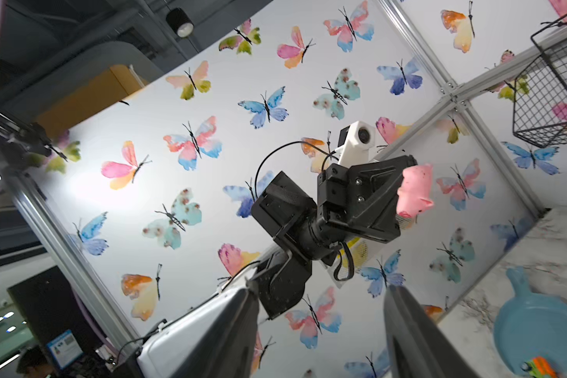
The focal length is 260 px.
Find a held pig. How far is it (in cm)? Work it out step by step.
Pixel: (415, 189)
Endpoints: (397, 193), (429, 192)
Size in the image = sqrt((429 - 397)^2 + (193 - 192)^2) = 32 px
Physical size ≈ 2.7 cm
Distance from the camera = focal length * physical size / size in the image = 260 * 2.7 / 32 = 21.9 cm
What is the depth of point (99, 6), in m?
2.103
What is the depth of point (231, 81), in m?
0.754
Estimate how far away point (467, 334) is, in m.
0.579
